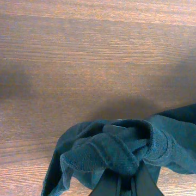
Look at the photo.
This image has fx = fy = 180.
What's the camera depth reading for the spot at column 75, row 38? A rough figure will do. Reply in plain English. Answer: I'd say 36 cm.
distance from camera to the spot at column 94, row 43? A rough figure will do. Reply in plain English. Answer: Its depth is about 36 cm.
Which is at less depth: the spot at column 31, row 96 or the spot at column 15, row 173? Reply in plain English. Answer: Should be the spot at column 15, row 173.
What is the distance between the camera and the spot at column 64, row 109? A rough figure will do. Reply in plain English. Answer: 31 cm.
